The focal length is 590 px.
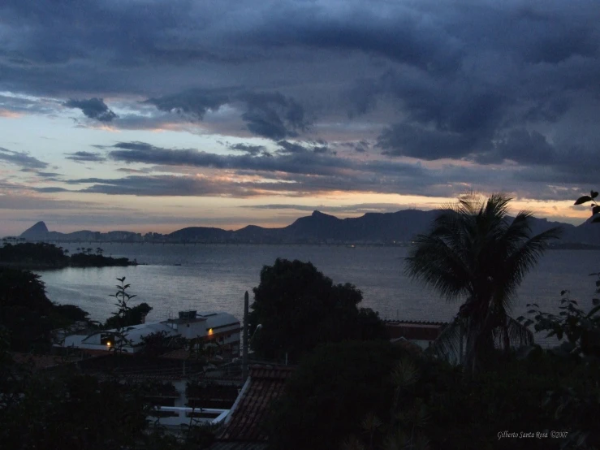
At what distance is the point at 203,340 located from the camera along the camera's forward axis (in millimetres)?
4914

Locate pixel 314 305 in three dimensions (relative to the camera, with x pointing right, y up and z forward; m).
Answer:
(0.76, -4.20, 30.73)

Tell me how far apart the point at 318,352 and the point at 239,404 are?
270 cm

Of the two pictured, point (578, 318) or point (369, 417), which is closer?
point (578, 318)

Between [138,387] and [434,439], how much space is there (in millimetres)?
4870

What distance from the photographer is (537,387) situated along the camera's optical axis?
816 cm

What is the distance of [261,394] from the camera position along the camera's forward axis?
1208cm

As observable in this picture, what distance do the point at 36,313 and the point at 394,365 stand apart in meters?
19.5

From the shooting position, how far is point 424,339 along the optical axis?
34875mm

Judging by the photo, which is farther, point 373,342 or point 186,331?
point 186,331

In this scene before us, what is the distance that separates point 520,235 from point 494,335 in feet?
6.40

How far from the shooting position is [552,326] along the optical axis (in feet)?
10.7

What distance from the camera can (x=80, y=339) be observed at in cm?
3094

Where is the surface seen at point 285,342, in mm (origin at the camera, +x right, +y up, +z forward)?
(-765, -6140, 30922)

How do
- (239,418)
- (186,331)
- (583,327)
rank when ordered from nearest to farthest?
(583,327) < (239,418) < (186,331)

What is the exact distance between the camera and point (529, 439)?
7.66m

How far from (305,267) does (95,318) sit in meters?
35.9

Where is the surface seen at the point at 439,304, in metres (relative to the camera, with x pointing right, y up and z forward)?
(17.09, -9.69, 72.31)

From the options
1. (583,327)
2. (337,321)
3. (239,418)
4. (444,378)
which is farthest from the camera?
(337,321)

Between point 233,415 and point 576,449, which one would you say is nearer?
point 576,449

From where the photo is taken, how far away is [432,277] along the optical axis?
1138cm

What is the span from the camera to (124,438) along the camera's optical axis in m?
3.60

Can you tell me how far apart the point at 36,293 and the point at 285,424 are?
3149 centimetres
